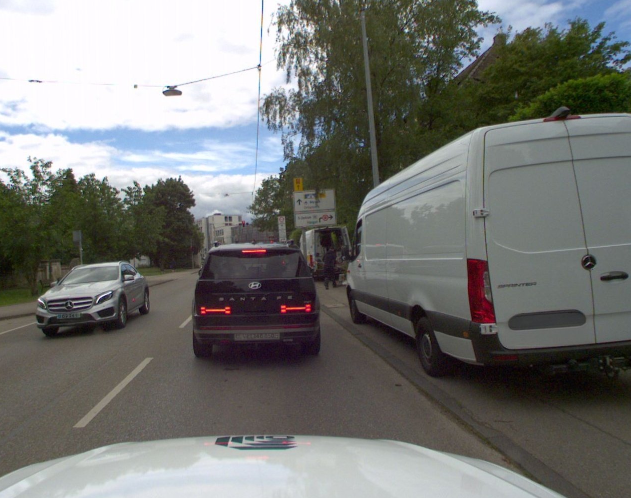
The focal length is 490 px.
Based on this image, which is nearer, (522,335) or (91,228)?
(522,335)

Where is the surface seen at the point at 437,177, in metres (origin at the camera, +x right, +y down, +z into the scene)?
(1.26, -0.75, 5.46)

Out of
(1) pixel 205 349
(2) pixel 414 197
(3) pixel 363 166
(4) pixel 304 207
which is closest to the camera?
(2) pixel 414 197

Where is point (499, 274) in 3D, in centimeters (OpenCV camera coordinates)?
(161, 22, 465)

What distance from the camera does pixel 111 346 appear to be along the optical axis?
7954mm

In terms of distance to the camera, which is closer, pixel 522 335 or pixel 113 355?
pixel 522 335

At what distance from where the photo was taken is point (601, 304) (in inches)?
185

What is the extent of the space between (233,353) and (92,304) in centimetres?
532

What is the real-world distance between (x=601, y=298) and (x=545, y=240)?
69 cm

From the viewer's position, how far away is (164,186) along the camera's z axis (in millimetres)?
58348

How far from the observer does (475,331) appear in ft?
15.3

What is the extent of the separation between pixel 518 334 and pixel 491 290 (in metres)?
0.45

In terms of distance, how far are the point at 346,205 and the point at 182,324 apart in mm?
15934

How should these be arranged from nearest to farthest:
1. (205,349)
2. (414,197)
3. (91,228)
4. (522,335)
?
(522,335) → (414,197) → (205,349) → (91,228)

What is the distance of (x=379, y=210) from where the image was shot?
7865 millimetres

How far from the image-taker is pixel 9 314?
15.1 metres

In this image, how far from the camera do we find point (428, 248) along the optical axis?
5.68 meters

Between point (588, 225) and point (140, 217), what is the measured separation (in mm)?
34420

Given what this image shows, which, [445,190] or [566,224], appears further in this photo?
[445,190]

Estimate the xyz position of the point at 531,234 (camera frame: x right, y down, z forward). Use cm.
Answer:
(189, -12, 469)

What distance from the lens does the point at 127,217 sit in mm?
35504

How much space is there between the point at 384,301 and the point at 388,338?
1106mm

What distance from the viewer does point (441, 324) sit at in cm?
538
